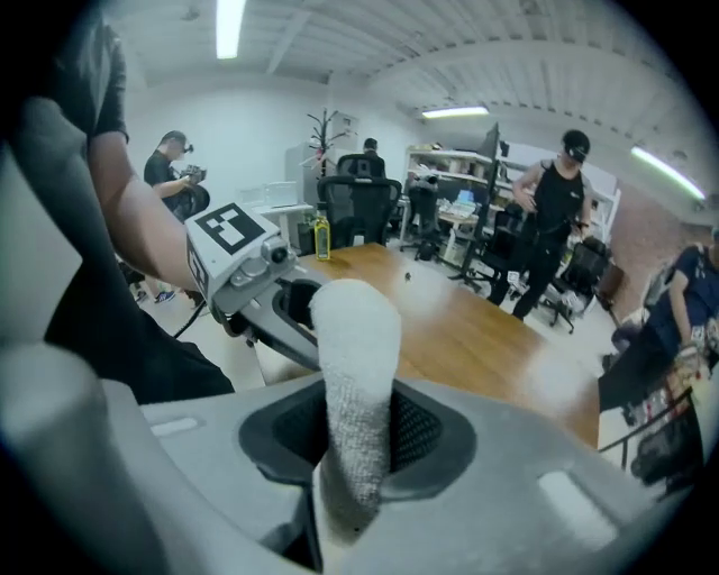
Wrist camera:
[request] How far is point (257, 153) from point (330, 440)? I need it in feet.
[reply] 9.4 feet.
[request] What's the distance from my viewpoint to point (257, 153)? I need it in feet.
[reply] 5.6 feet.
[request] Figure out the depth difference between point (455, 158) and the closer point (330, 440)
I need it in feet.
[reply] 8.1 feet.
